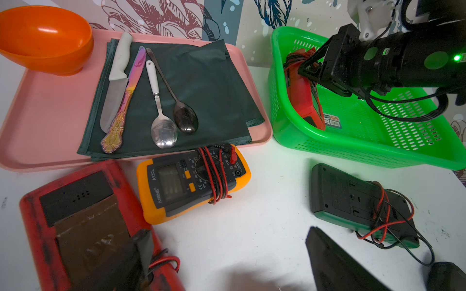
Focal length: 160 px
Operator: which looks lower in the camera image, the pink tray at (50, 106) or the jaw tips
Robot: the jaw tips
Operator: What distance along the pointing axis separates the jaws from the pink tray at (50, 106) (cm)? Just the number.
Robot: 17.2
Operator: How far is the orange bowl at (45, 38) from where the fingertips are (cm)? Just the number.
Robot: 39.0
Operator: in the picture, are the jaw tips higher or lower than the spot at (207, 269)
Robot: higher
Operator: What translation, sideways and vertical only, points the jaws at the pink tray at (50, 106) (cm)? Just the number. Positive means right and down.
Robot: (-26.3, -2.4)
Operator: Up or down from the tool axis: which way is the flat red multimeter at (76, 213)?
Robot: down
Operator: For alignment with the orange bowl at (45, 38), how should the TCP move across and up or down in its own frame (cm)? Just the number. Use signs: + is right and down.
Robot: (-29.1, -10.9)
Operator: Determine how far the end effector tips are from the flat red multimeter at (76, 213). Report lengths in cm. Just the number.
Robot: 16.6
